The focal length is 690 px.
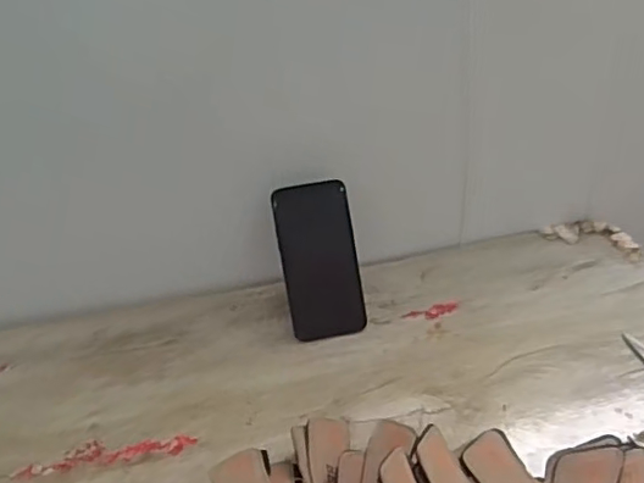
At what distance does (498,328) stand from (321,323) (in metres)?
0.20

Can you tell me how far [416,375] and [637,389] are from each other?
0.22 m

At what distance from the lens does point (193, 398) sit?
705 mm

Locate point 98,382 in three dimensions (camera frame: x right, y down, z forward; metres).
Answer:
(-0.240, 0.154, 0.730)

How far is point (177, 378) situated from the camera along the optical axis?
73.0 cm

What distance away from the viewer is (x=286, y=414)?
676 millimetres

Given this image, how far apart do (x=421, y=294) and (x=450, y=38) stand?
0.29 m

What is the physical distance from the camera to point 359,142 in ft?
2.64

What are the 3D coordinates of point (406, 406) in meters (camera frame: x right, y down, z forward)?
(0.084, 0.167, 0.673)

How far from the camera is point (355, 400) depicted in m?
0.68

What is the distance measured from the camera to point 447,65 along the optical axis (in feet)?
2.50

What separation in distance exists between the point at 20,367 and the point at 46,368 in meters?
0.03

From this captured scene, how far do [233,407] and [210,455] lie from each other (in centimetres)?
6.4

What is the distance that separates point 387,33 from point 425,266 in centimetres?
28.8

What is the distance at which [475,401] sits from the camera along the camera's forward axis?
67.6 centimetres

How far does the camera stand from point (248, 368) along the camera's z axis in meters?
0.73

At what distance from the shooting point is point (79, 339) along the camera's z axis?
796mm

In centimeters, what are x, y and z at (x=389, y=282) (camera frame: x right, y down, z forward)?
(8.3, 5.4, 84.9)
